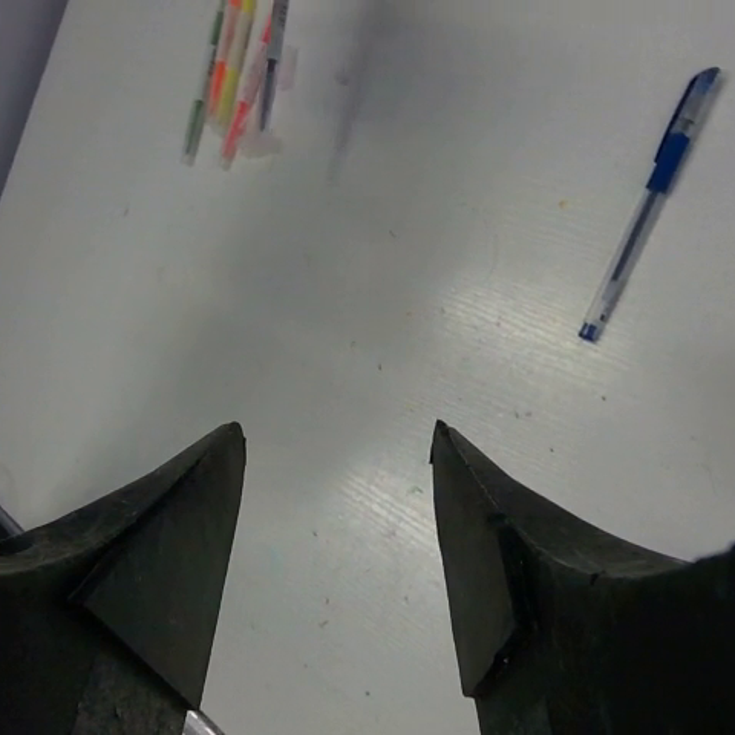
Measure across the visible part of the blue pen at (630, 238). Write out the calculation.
Real span ≈ 15.0 cm
Edges: (583, 338), (711, 70)
Span in pixels = sqrt((711 - 583)^2 + (338 - 70)^2) = 297 px
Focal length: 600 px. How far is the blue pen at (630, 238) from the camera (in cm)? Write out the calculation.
Distance = focal length * real span / span in pixels = 600 * 15.0 / 297 = 30.3 cm
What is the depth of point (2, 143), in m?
0.660
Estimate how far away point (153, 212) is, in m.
0.519
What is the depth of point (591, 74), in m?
0.339
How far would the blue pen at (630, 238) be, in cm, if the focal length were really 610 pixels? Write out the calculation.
Distance = focal length * real span / span in pixels = 610 * 15.0 / 297 = 30.8 cm
